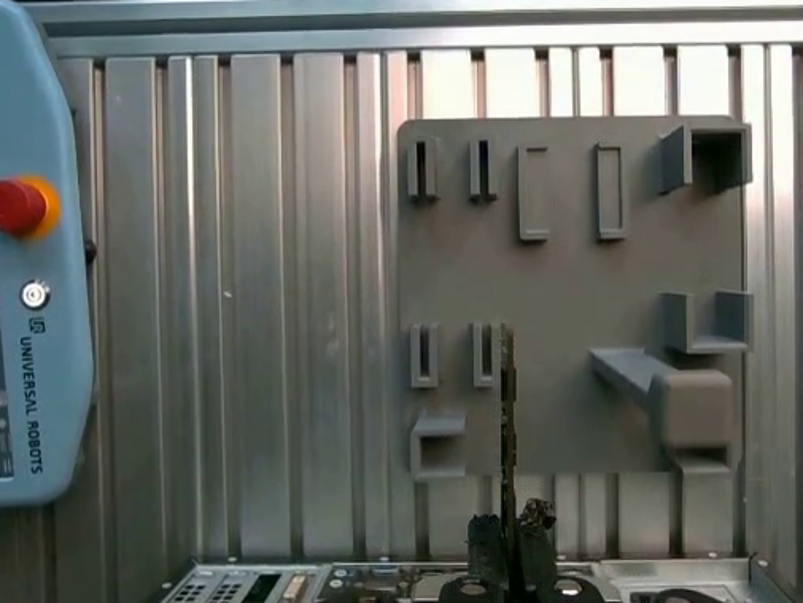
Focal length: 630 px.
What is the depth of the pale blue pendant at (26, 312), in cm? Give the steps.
True span ≈ 28.4 cm
Edges: (26, 11), (26, 505)
Apparent span = 505 - 11 = 494 px
Depth = focal length * true span / apparent span = 630 * 28.4 / 494 = 36.2 cm
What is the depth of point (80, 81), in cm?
38.7
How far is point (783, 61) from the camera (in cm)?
38.5
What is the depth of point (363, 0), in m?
0.386
